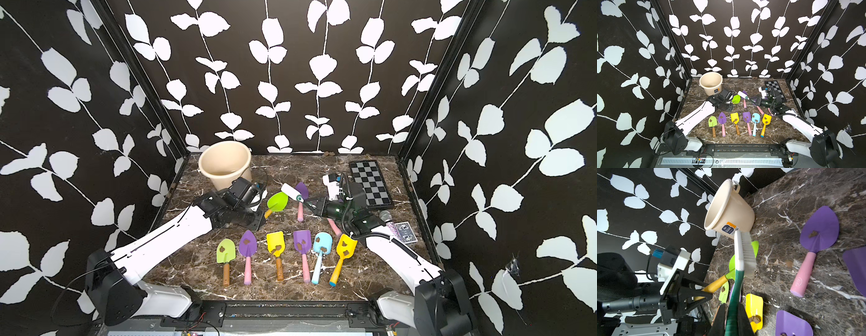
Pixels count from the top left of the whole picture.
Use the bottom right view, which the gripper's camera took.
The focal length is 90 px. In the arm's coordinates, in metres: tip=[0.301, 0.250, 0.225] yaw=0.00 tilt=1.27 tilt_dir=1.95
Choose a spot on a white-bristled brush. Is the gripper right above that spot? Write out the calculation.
White-bristled brush: pixel (743, 252)
Going straight down, the gripper lands at: (802, 318)
Error right in the picture ≈ 0.012 m (as if seen from straight overhead; perspective puts the point's pixel left of the landing spot)
Error up in the picture ≈ 0.065 m
Picture right, in the arm's axes = (cos(yaw), sin(yaw)) = (cos(0.00), sin(0.00)) = (1.000, 0.000)
Picture up, in the arm's axes = (-sin(yaw), cos(yaw)) = (0.000, 1.000)
Move = error right · picture right + error up · picture up = 0.012 · (1.000, 0.000) + 0.065 · (0.000, 1.000) = (0.012, 0.065) m
New position = tip + move = (0.301, 0.250) + (0.012, 0.065) = (0.313, 0.315) m
Length of the move = √(0.012² + 0.065²) = 0.066 m
Lined up (within 0.02 m)? 0.066 ≥ 0.02, so no
